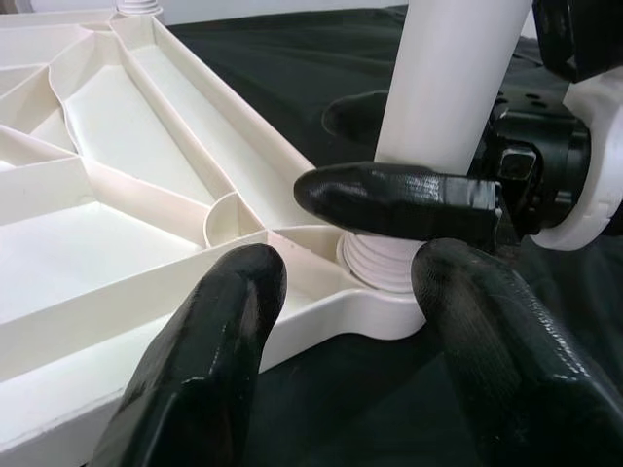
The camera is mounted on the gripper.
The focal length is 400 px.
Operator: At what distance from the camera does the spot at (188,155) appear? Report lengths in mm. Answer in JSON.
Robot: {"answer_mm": 196}
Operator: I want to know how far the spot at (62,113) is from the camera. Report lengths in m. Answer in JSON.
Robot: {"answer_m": 0.22}
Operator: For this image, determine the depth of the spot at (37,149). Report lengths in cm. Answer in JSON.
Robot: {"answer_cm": 17}
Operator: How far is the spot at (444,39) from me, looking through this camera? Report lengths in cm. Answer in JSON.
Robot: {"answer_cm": 8}
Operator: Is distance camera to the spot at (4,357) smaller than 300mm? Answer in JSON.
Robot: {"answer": true}
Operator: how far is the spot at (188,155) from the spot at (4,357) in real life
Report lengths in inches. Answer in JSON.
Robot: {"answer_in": 5}
